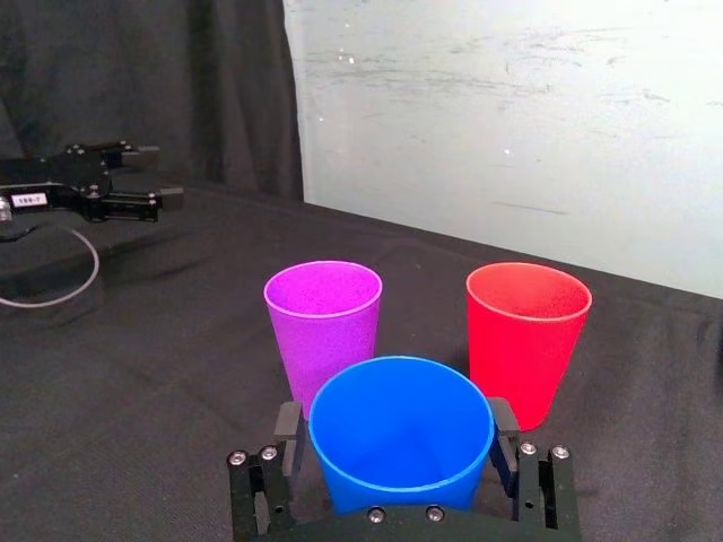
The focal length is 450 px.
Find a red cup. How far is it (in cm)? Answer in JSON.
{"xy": [554, 302], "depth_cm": 25.7}
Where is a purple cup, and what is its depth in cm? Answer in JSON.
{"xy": [322, 304], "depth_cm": 27.8}
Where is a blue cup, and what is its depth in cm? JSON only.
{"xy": [402, 428], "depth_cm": 18.5}
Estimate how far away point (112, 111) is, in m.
0.759
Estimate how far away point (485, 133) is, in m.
0.745
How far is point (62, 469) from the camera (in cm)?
23.6
